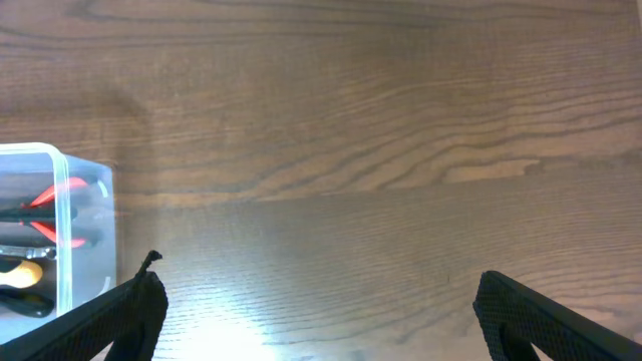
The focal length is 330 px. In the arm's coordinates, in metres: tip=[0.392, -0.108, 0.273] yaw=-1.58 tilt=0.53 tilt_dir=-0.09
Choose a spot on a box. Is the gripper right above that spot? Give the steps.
Box: at (34, 234)
Going straight down, the gripper lands at: (308, 233)
Offset right in the picture ≈ -0.311 m
Offset up in the picture ≈ -0.003 m
Picture right, in the arm's axes = (cos(yaw), sin(yaw)) = (cos(-1.58), sin(-1.58)) = (-0.009, -1.000)
Picture up, in the arm's axes = (-sin(yaw), cos(yaw)) = (1.000, -0.009)
Move = offset right * picture right + offset up * picture up = -0.311 * (-0.009, -1.000) + (-0.003) * (1.000, -0.009) = (0.000, 0.311) m
Target = tip + move = (0.392, -0.108) + (0.000, 0.311) = (0.392, 0.203) m
Length of the move = sqrt(0.000^2 + 0.311^2) = 0.311 m
Lined up (within 0.02 m)? 0.311 >= 0.02, so no
